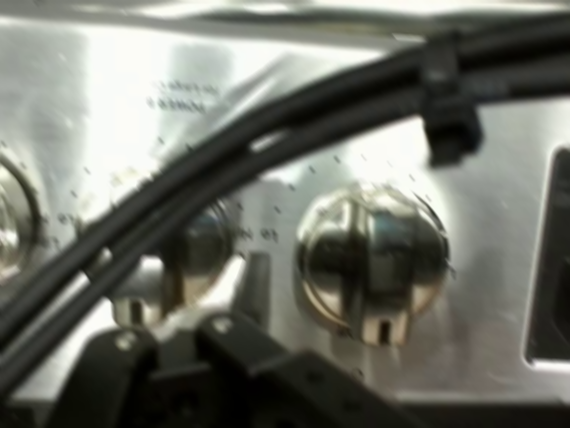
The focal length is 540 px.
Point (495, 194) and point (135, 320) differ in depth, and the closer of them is point (135, 320).
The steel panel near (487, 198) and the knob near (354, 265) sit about 58 mm from each other.
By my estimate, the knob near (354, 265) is 171 mm from the camera.
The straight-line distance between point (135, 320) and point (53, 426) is 74 mm.
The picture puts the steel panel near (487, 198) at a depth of 190 mm.
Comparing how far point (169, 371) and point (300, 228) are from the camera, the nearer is point (169, 371).
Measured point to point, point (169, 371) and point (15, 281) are 116 mm apart.
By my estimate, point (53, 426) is 89 mm from the camera.
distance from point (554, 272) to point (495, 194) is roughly 37 mm
